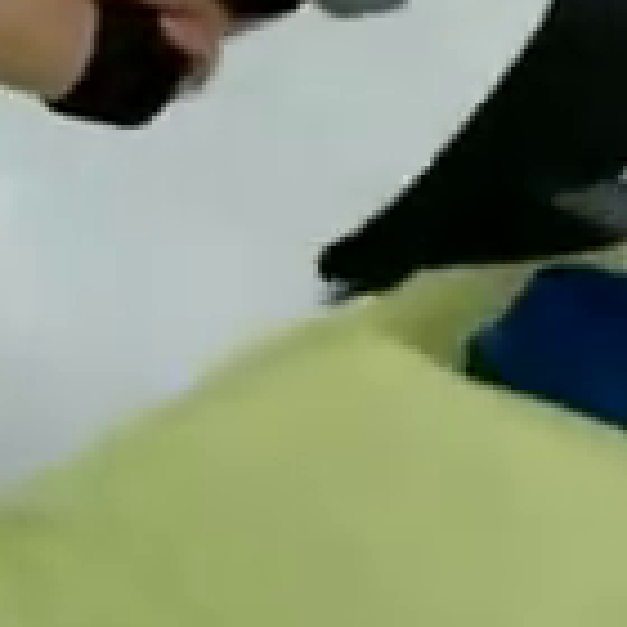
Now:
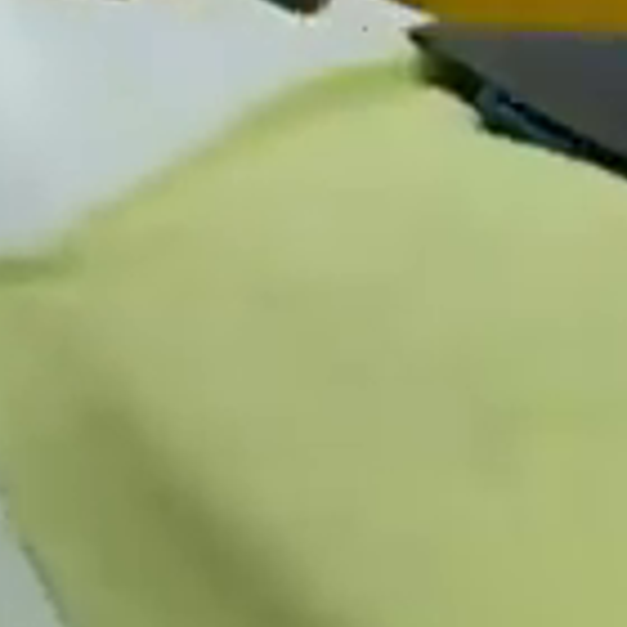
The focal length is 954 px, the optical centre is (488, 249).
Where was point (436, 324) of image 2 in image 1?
[444, 595]
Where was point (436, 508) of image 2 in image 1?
out of view
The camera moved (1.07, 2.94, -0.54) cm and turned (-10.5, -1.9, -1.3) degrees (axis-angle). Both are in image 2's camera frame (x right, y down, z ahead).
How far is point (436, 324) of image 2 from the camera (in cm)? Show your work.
Match in image 1: (444, 595)
Lens distortion: too large to triangulate
Depth ≈ 29.8 cm
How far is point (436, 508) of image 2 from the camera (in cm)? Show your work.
Match in image 1: out of view, so can't triangulate
Depth ≈ 24.2 cm
